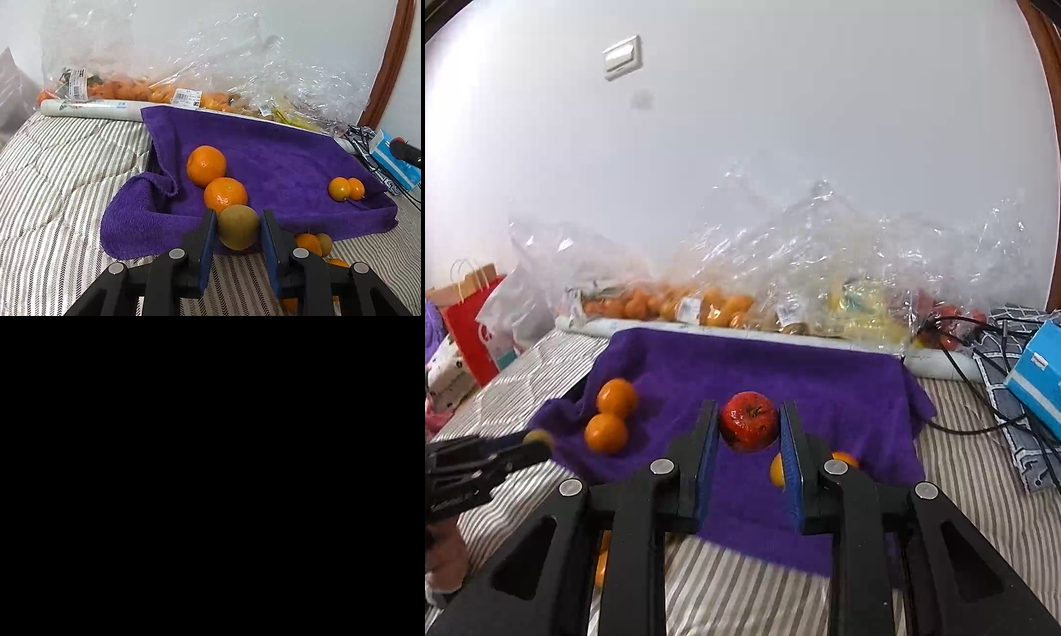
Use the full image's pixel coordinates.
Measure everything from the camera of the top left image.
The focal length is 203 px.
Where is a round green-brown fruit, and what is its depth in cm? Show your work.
Pixel: (238, 226)
Endpoints: (238, 204), (238, 251)
Size in the image = 251 - 204 = 47 px
True size ~ 2.8 cm
Distance from the camera = focal length * true size / size in the image = 203 * 2.8 / 47 = 12.1 cm
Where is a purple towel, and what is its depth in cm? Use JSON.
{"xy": [274, 158], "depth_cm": 31.2}
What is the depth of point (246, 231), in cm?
11.1
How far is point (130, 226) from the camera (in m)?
0.125
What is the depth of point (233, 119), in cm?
31.9
